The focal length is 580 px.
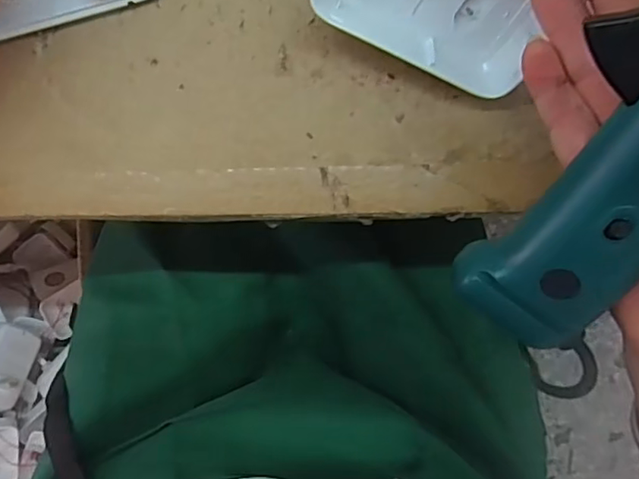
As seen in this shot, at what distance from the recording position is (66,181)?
25.2 centimetres

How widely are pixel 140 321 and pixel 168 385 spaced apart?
0.049m

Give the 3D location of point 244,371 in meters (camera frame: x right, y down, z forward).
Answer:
(-0.055, 0.096, 0.431)

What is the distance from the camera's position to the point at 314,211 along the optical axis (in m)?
0.265

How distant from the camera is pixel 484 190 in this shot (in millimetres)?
272

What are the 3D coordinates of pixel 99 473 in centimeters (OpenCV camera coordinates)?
(-13.7, 14.5, 36.1)

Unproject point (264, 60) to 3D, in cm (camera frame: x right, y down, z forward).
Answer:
(-2.5, -8.2, 25.8)

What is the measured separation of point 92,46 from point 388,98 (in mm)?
137

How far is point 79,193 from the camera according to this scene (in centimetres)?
25.2

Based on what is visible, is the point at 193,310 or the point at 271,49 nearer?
the point at 271,49

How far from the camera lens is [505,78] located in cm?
25.5

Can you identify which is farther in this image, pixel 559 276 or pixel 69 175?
pixel 69 175

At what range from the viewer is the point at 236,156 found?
0.847 feet

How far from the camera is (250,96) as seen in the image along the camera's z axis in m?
0.257

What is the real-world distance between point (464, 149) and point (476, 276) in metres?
0.078

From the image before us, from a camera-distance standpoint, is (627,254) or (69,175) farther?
(69,175)

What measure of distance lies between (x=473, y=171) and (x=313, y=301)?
0.208 metres

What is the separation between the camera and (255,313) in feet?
1.447

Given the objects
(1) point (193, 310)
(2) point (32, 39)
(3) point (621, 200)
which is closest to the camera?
(3) point (621, 200)

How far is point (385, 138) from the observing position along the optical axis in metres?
0.265

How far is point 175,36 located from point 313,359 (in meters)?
0.286

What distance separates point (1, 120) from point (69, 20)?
55 mm

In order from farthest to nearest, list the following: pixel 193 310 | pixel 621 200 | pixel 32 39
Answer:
pixel 193 310 > pixel 32 39 > pixel 621 200
